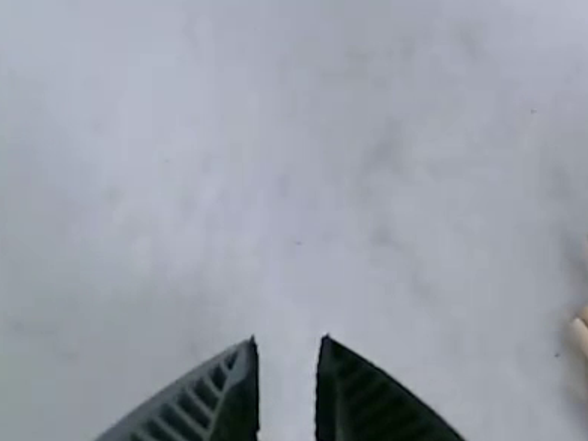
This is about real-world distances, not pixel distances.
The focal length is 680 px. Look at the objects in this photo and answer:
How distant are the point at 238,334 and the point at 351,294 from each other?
0.03 metres

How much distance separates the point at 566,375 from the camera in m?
0.17

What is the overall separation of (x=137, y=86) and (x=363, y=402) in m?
0.12

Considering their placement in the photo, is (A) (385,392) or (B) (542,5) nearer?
(A) (385,392)

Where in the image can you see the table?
[265,101]

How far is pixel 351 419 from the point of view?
10.7 cm

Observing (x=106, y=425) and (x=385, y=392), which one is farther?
(x=106, y=425)

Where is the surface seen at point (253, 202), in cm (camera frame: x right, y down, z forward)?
(-1.1, -0.5, 18.1)

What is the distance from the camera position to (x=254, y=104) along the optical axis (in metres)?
0.19

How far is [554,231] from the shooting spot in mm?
173

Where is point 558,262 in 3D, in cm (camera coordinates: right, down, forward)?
(6.5, 1.0, 17.1)

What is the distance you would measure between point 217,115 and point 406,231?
60mm

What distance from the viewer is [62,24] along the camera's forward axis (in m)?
0.20

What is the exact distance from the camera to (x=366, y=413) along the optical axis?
108 millimetres

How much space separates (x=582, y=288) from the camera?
16.9 centimetres

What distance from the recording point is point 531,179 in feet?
0.58

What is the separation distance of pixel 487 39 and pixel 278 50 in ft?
0.18
